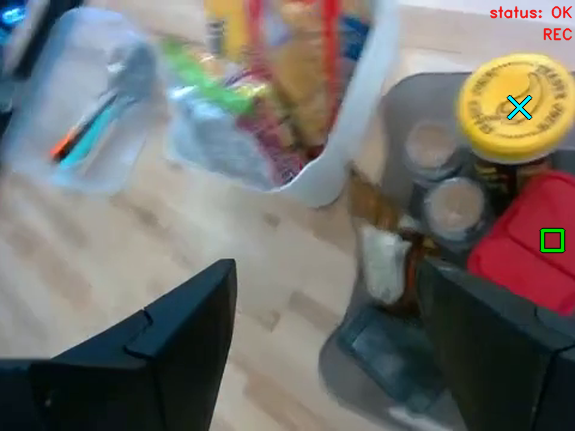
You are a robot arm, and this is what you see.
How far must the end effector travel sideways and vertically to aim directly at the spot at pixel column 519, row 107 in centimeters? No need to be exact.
9 cm right and 4 cm up, then it's aligned.
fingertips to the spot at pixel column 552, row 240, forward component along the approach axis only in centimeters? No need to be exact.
It's 7 cm.
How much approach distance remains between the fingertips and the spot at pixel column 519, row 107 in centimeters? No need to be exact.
Around 8 cm forward.
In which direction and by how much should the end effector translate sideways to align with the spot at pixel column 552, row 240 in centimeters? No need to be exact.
Roughly 11 cm right.
